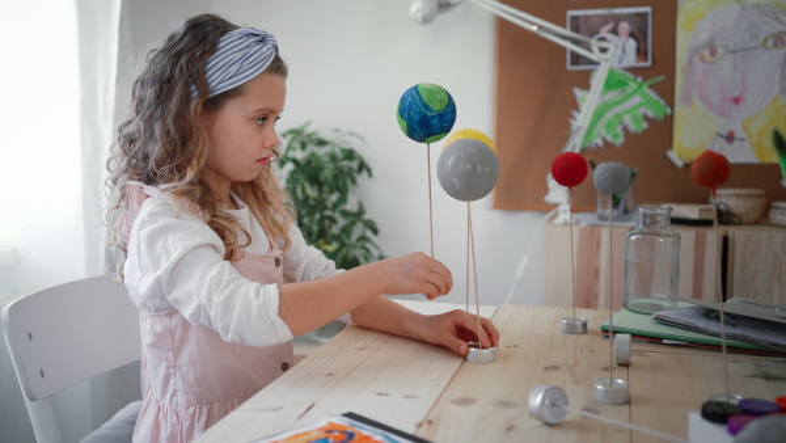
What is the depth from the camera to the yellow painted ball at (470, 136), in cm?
106.0
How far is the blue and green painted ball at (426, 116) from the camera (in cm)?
97.3
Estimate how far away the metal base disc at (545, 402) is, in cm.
70.0
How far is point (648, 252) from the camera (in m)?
1.280
